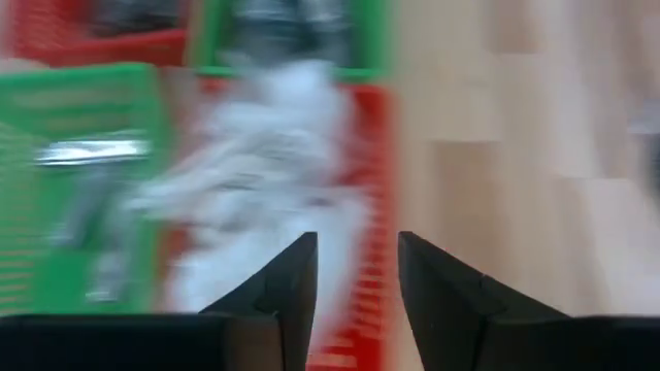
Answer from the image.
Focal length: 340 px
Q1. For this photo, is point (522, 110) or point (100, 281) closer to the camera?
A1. The closer one is point (100, 281).

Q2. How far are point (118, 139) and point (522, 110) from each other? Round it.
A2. 29 cm

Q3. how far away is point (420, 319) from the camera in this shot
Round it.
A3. 9 cm from the camera.

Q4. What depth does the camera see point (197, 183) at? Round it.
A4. Point (197, 183) sits about 16 cm away.

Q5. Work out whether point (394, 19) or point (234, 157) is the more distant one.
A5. Point (394, 19), it's more distant.

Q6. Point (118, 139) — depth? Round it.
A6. 23 cm or so.

